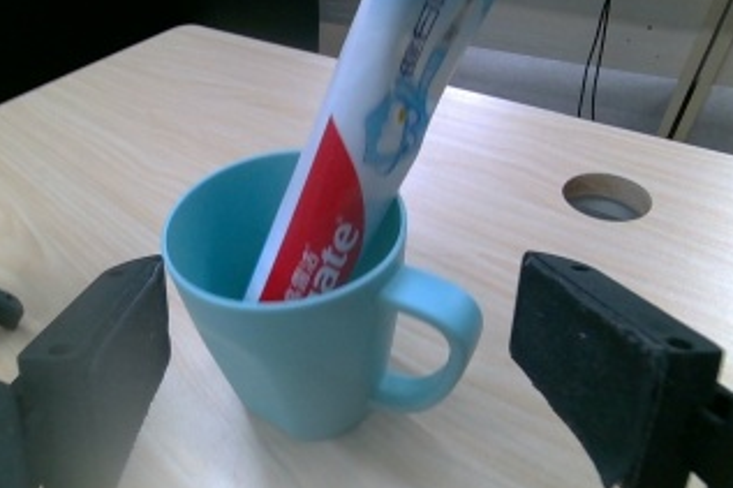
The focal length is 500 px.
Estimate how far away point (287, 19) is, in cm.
139.3
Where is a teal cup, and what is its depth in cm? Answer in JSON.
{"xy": [299, 352], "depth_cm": 16.5}
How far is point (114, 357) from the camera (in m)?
0.073
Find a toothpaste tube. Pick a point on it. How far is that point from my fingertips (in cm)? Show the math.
Where the fingertips would meet: pixel (336, 292), depth ≈ 11.2 cm
Toothpaste tube: pixel (419, 17), depth ≈ 14.4 cm
Ahead = object depth - fingertip depth = 14.4 - 11.2 = 3.2 cm
Right of the fingertips ≈ 2.7 cm
Down from the fingertips ≈ -7.7 cm
Distance = √(ahead² + right² + down²) = √(3.2² + 2.7² + (-7.7)²) = 8.8 cm
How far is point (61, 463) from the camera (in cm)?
6.9
